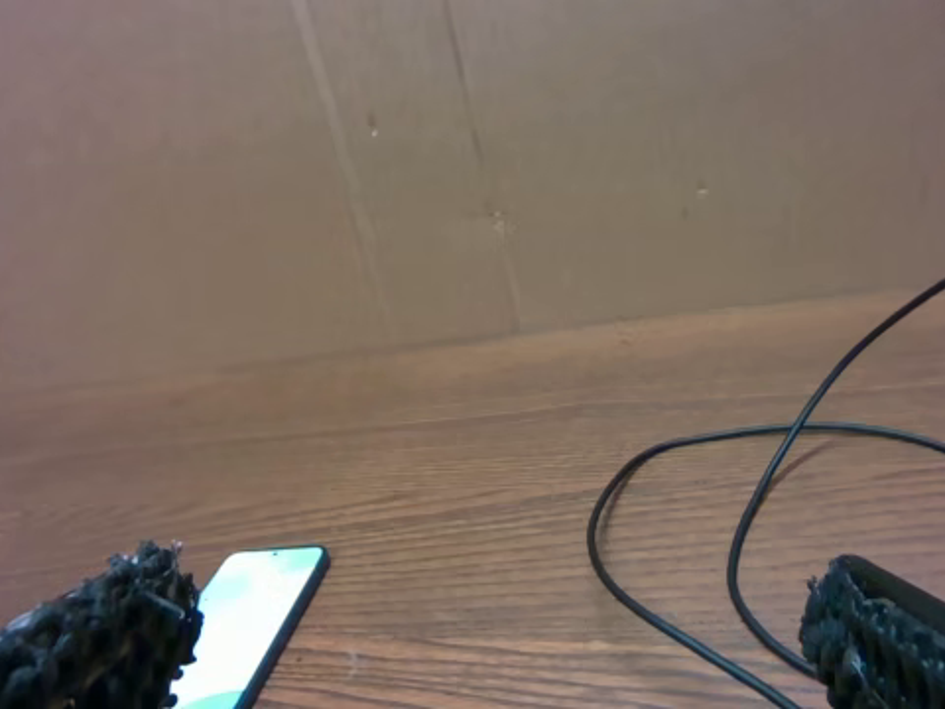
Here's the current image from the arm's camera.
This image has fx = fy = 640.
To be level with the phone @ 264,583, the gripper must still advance 9 inches.
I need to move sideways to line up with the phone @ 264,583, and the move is 6 inches left.
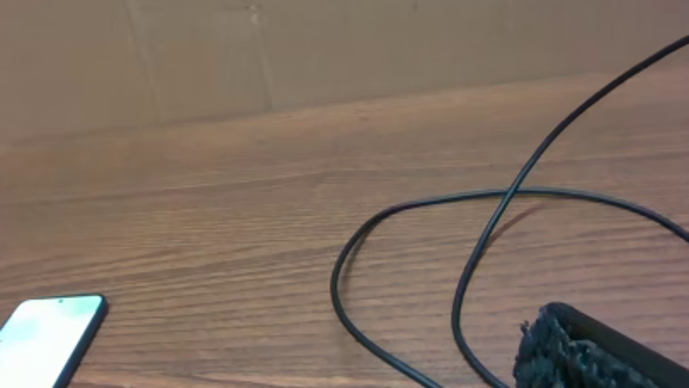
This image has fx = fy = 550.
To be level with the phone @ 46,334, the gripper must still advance 8 inches.
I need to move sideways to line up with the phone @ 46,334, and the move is 6 inches left.
